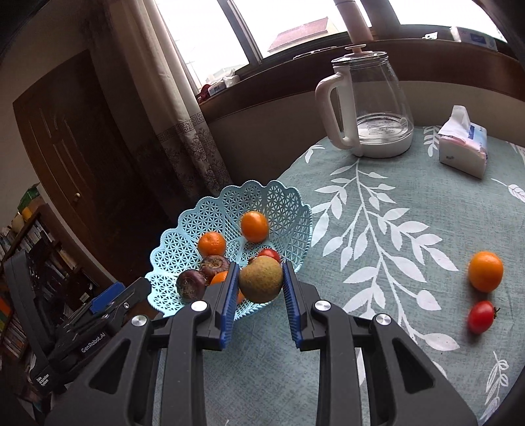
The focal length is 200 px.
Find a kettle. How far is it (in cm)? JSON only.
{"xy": [377, 108], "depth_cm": 27.4}
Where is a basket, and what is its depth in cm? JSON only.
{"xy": [288, 210], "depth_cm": 25.4}
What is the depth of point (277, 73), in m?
0.53
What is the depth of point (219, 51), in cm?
70.4
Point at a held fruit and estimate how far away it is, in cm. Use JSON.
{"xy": [261, 279], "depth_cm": 10.7}
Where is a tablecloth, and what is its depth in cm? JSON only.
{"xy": [409, 197], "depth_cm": 21.4}
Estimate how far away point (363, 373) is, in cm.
11.0
